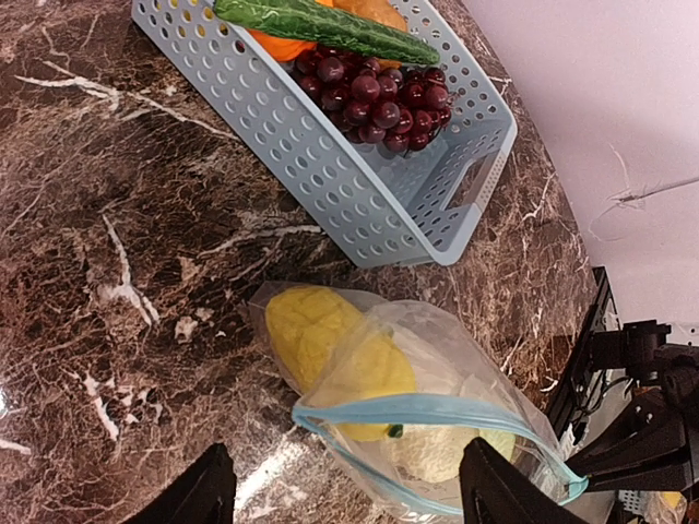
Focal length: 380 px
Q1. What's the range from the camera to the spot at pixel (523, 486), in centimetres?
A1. 6.1

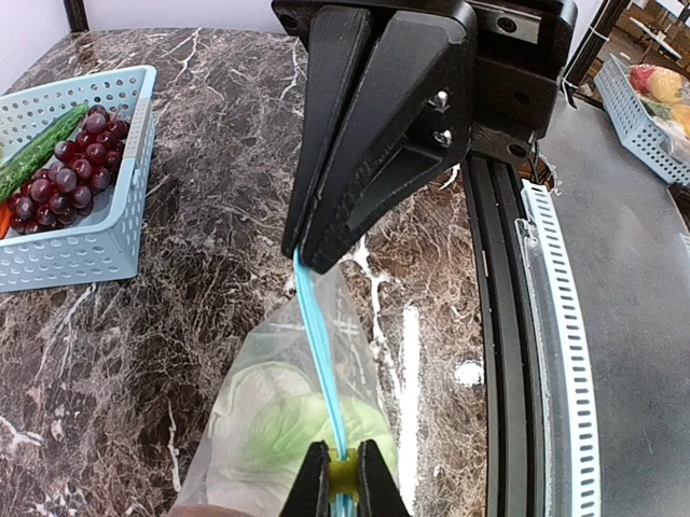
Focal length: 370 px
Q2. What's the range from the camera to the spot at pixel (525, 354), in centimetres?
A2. 29.7

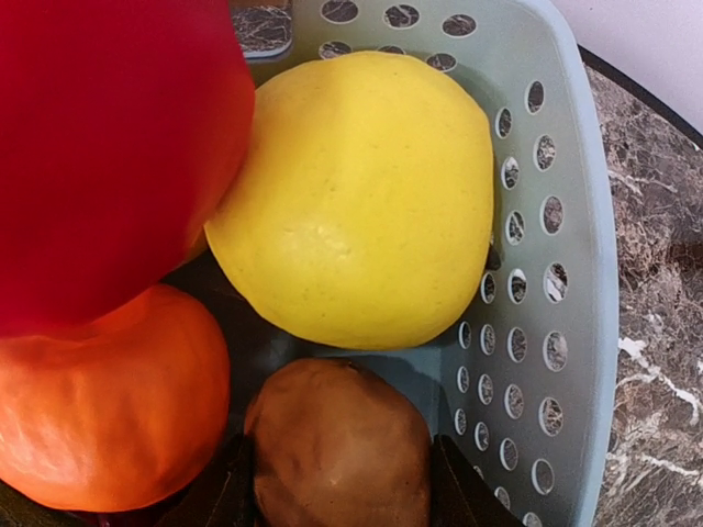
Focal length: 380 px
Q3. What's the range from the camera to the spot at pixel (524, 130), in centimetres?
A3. 8.1

